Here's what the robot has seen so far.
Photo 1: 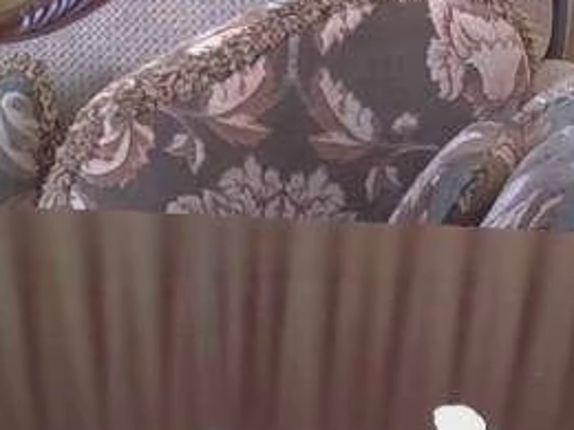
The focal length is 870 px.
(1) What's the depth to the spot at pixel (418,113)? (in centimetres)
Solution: 131
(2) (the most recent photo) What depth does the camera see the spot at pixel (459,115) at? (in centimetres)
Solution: 130
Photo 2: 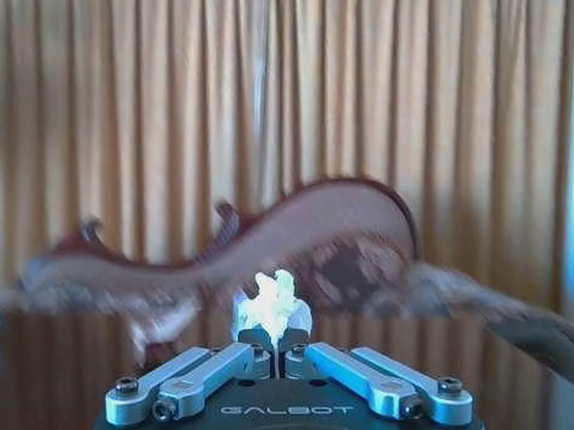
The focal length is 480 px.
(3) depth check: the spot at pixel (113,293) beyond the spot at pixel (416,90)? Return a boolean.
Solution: False
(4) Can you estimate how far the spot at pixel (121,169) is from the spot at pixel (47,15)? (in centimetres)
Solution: 89
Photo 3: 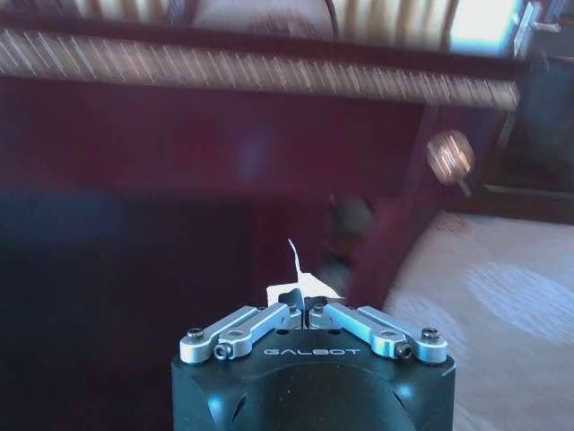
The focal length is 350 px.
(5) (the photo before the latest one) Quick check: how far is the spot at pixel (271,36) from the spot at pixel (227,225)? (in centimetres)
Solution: 110
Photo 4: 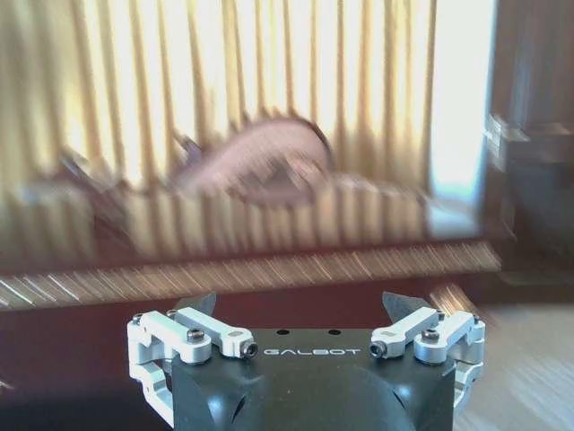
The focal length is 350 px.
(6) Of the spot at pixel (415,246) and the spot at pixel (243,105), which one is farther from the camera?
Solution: spot at pixel (243,105)
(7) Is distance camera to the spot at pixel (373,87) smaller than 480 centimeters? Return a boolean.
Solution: True
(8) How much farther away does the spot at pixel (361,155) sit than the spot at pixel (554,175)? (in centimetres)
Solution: 84
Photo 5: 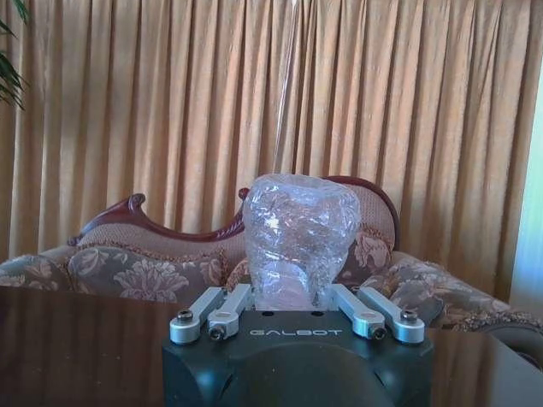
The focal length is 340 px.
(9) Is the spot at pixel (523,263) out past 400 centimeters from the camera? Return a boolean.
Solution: False
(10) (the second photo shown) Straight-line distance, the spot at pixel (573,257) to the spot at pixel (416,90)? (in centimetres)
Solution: 109
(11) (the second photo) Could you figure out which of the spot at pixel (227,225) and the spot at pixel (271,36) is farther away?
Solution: spot at pixel (271,36)
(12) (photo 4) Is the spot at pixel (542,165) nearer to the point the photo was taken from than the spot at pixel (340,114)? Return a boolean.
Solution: True
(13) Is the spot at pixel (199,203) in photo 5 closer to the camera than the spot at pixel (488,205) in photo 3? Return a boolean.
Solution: False
